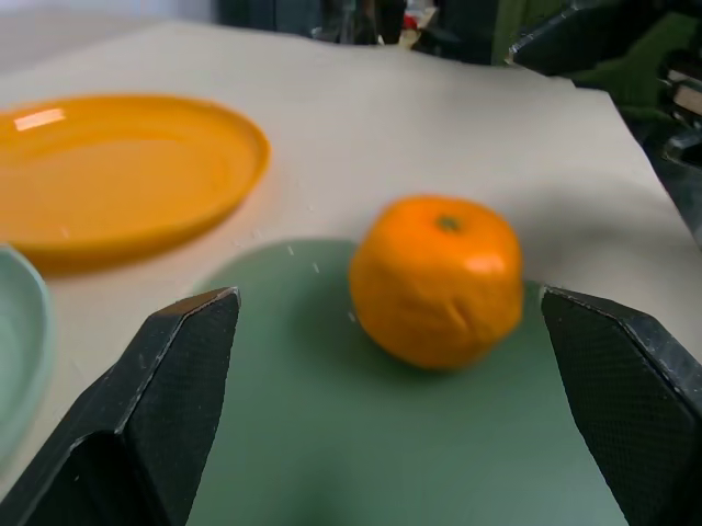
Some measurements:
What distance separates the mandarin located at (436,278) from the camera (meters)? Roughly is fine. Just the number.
0.15
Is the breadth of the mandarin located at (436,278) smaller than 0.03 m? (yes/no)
no
